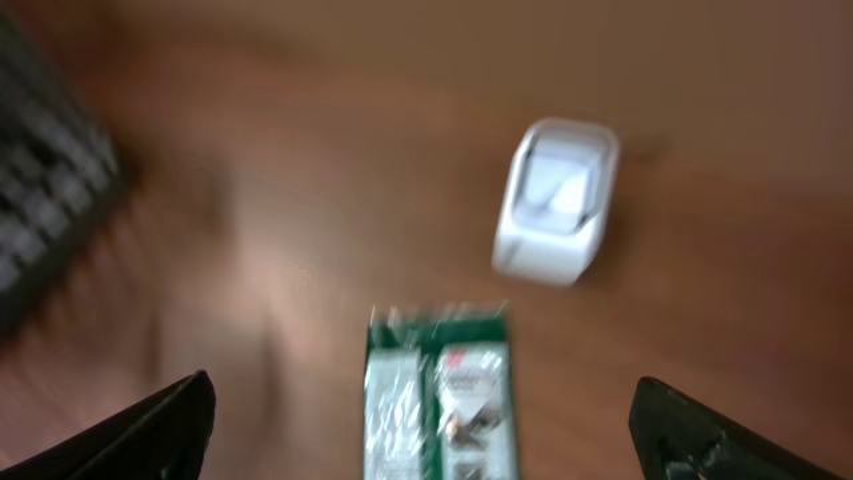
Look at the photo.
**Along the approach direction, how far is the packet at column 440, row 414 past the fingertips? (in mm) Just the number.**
215

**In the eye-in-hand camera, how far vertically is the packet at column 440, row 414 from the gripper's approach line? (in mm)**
down 232

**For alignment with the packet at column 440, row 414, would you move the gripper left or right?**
right

